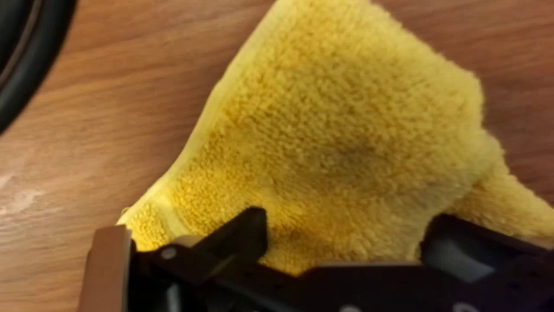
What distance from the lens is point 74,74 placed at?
13.6 cm

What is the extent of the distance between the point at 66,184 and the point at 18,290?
0.087 meters

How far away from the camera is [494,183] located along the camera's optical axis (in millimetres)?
123

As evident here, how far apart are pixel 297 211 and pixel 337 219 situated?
0.018 meters

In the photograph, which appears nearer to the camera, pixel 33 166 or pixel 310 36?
pixel 310 36

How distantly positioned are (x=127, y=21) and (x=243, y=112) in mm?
57

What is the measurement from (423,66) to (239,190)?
88mm

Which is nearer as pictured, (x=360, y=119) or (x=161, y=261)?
(x=161, y=261)

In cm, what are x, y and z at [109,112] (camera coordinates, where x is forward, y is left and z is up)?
(14.0, 7.4, 2.0)

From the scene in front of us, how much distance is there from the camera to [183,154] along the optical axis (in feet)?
0.458

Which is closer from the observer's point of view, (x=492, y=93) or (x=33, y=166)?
(x=492, y=93)

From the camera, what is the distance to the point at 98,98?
13.9 cm

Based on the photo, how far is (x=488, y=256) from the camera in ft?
0.342

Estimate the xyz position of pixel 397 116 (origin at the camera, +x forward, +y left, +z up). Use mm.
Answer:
(119, -45, 15)

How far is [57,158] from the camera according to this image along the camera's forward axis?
153 millimetres

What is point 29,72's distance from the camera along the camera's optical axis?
5.45 inches

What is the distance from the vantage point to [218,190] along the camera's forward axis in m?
0.142

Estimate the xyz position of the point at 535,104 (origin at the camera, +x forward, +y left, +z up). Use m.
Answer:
(0.115, -0.093, 0.019)

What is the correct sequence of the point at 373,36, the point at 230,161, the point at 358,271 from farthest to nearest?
the point at 230,161, the point at 373,36, the point at 358,271

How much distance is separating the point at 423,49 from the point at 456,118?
28 mm

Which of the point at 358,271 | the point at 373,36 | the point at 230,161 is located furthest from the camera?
the point at 230,161

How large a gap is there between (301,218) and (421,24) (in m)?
0.088

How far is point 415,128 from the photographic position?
11.9 cm
